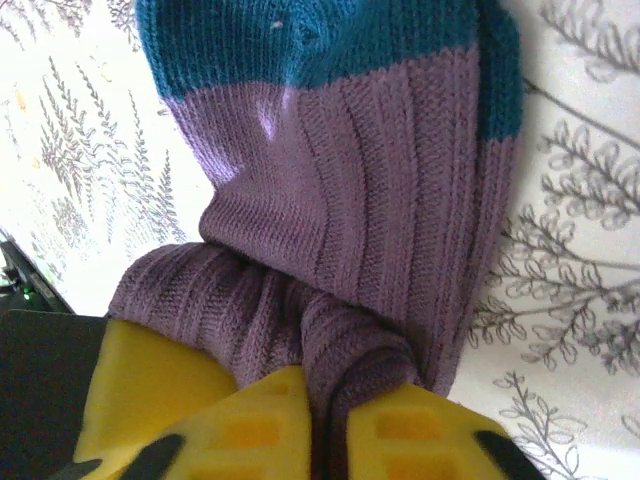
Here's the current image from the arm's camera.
Guess how far the surface at x=473, y=336 is from the lens. Answer in cm. Answer in JSON. -> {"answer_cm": 9.0}
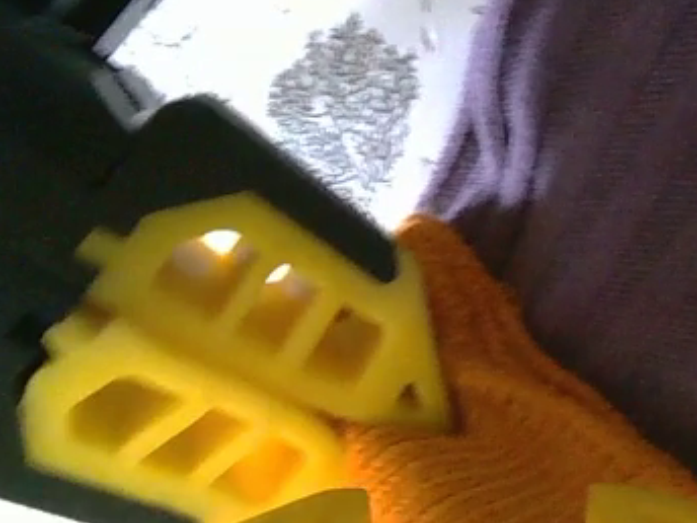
Guess how far the surface at x=612, y=228 is from the lens. Answer in cm. Answer in JSON. -> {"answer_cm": 11.8}
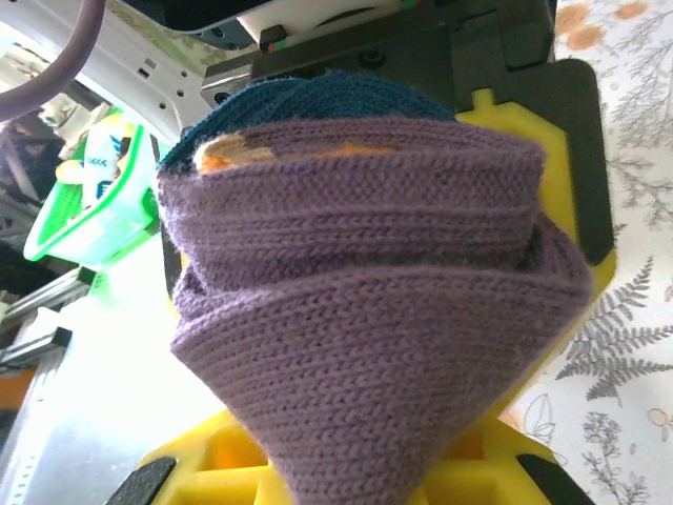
Guess how far the surface at x=389, y=27 is from the lens. Answer in cm. Answer in JSON. -> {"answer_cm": 10.0}
